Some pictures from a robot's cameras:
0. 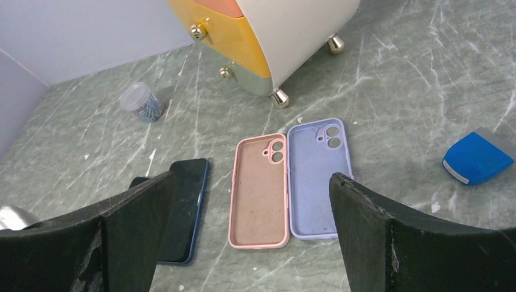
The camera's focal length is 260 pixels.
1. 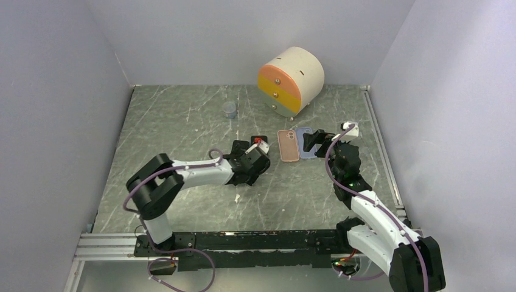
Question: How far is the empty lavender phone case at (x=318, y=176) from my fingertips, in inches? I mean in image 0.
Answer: 7.5 inches

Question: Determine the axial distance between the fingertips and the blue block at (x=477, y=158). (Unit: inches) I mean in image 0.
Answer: 2.9 inches

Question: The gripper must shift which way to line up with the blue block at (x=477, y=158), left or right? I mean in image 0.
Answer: right

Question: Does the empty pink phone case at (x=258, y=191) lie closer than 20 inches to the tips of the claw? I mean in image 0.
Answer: yes

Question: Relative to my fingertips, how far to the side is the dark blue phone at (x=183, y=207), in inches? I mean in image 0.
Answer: 4.1 inches to the left

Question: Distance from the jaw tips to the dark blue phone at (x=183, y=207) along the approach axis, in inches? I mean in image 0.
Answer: 3.4 inches

